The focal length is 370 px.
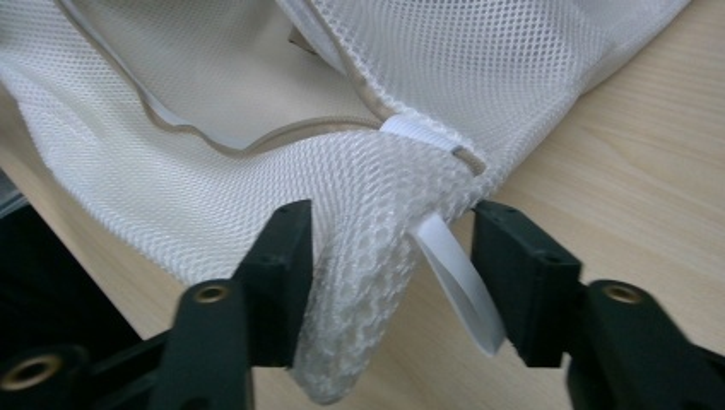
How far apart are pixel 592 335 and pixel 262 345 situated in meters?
0.059

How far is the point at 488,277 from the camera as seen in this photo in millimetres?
91

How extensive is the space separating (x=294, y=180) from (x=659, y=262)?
179 millimetres

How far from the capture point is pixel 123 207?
0.183m

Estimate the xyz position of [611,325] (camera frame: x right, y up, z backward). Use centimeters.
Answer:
(3.9, -1.9, -5.8)

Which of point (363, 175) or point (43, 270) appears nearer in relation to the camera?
point (363, 175)

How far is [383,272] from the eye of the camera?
0.090 metres

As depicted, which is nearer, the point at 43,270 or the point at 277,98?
the point at 277,98

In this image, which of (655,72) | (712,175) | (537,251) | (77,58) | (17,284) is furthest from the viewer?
(17,284)

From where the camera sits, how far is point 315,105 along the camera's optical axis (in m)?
0.250

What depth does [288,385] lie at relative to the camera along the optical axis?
0.168m

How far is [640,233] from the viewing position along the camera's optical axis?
0.190 meters

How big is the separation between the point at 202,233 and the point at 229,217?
0.013 meters

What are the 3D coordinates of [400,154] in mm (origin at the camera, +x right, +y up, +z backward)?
(14, 17, -129)

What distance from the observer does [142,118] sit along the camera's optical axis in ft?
0.729

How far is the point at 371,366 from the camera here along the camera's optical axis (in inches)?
6.61

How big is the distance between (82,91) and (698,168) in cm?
36.3
